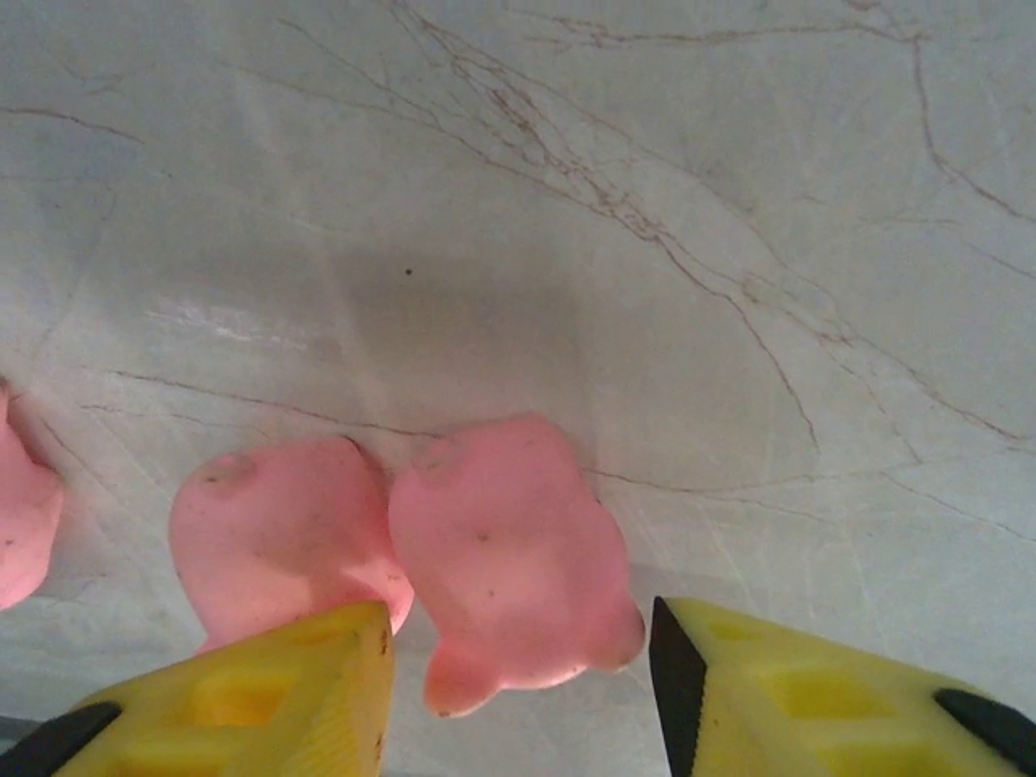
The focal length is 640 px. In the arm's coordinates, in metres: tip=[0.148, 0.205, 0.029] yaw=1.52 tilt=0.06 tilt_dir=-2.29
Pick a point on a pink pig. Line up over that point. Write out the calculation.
Pink pig: pixel (512, 554)
Going straight down, the gripper lands at: (520, 630)
Offset right in the image ≈ -0.001 m
Offset up in the image ≈ 0.013 m
Image right, in the arm's axes = (cos(yaw), sin(yaw)) = (cos(1.52), sin(1.52)) = (0.051, 0.999)
Image up, in the arm's axes = (-sin(yaw), cos(yaw)) = (-0.999, 0.051)
Move = offset right × image right + offset up × image up = -0.001 × (0.051, 0.999) + 0.013 × (-0.999, 0.051) = (-0.013, 0.000) m
Target = tip + move = (0.148, 0.205) + (-0.013, 0.000) = (0.135, 0.205) m
Length of the move = √((-0.013)² + 0.000²) = 0.013 m
Lined up before moving (within 0.02 m)? 0.013 < 0.02, so yes
